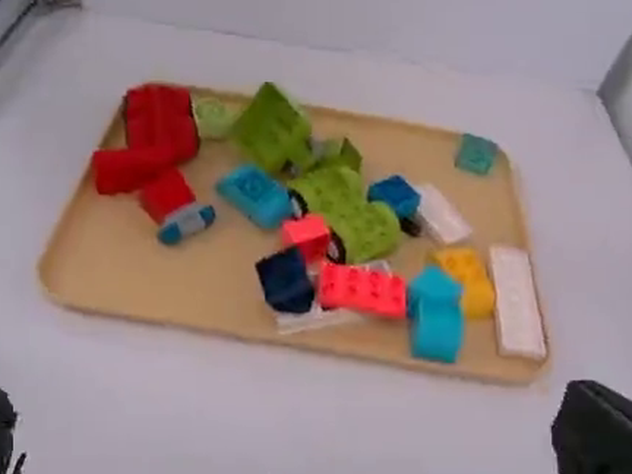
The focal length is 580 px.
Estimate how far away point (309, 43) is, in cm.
68.1
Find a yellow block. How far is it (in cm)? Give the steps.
Location: (463, 265)
Edges: (448, 249), (490, 315)
Size in the image = sqrt((490 - 448)**2 + (315 - 249)**2) = 78 px
True size ~ 5.9 cm
Depth = focal length * true size / size in the image = 580 * 5.9 / 78 = 43.9 cm
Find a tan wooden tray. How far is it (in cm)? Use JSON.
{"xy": [104, 265], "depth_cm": 42.9}
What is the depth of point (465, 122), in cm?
61.6
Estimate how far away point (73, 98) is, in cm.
56.1
